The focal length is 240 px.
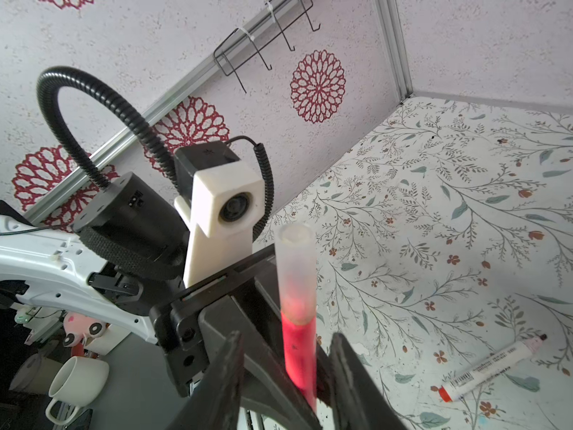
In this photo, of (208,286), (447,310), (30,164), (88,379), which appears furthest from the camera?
(88,379)

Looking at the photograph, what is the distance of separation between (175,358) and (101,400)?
69.8cm

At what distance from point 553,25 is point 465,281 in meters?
0.430

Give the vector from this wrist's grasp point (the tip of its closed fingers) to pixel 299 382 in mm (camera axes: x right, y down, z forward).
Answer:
(7, 24, 16)

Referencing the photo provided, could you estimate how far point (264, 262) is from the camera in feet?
0.585

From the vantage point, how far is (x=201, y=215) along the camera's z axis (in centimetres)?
12.0

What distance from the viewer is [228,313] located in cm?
13.8

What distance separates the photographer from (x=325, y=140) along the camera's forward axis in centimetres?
73.5

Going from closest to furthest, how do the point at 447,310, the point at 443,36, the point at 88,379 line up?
1. the point at 447,310
2. the point at 443,36
3. the point at 88,379

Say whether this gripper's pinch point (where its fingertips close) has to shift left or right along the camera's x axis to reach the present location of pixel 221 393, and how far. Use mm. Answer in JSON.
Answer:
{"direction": "left", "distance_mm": 17}

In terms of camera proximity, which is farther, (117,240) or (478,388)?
(478,388)

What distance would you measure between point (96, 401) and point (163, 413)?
276 mm

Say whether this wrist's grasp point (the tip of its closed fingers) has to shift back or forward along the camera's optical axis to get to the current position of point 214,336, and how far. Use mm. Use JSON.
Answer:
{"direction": "forward", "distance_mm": 37}

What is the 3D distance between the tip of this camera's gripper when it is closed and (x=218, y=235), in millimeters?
59

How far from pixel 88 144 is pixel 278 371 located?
0.628m

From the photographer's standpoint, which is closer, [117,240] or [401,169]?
[117,240]

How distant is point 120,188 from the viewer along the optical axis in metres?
0.175

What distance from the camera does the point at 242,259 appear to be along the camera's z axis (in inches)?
7.09

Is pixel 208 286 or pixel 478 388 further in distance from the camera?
pixel 478 388

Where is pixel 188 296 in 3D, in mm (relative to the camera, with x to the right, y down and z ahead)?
(-62, 48, 154)

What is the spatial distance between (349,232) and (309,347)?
1.407ft

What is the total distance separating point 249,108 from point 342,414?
63.0cm

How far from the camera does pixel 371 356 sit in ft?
1.165

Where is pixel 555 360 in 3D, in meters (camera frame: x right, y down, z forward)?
(0.291, 0.147, 0.262)

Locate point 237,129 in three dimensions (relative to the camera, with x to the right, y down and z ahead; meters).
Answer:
(-0.127, -0.210, 0.625)

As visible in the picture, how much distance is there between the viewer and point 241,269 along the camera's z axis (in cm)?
17.5

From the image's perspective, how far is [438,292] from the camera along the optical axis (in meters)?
0.359
